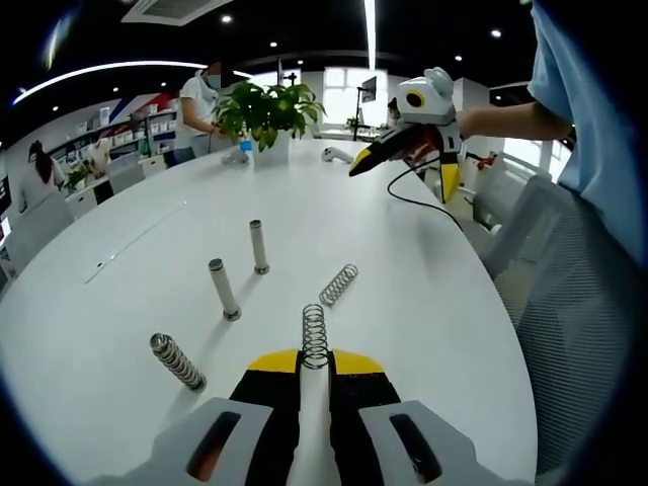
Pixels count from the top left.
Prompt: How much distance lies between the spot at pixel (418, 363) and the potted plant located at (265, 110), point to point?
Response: 74.1 cm

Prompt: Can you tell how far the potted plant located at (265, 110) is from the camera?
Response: 57.3 cm

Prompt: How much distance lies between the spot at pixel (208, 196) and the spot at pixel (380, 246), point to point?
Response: 39.4 cm

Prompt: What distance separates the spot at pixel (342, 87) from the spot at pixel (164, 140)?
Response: 468.4 cm

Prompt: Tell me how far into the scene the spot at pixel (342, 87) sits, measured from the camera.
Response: 415.0 cm

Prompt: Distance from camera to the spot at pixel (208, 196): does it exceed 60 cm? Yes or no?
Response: no

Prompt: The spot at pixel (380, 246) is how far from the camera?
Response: 27.6 cm

